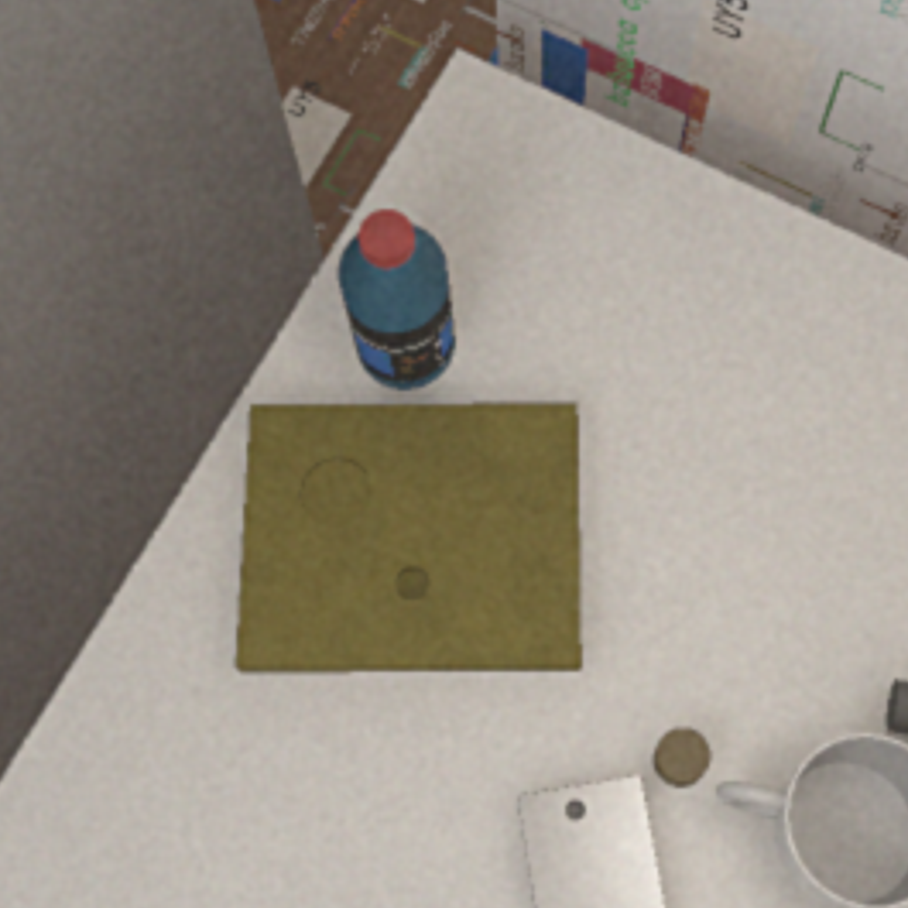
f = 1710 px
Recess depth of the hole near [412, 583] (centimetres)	1
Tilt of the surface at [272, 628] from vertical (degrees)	90
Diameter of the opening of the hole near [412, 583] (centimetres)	2
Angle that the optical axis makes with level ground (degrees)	73
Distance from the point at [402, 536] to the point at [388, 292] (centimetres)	16
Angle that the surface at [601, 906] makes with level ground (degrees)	0
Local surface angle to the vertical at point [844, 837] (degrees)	90
